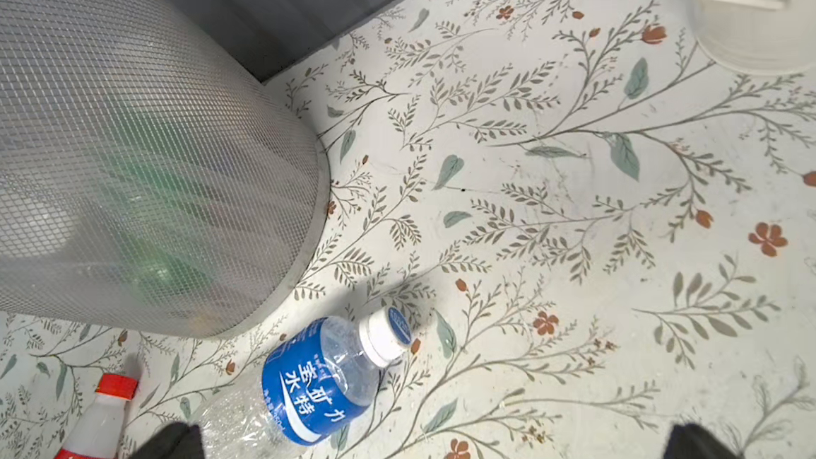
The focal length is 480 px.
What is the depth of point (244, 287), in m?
0.366
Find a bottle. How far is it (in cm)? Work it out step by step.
Pixel: (282, 410)
Edge pixels: (274, 350), (332, 431)
Apparent span = sqrt((332 - 274)**2 + (431 - 350)**2) = 100 px
Actual span ~ 5.9 cm
Depth = focal length * actual span / apparent span = 480 * 5.9 / 100 = 28.3 cm
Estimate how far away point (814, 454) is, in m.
0.213
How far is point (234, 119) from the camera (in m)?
0.347
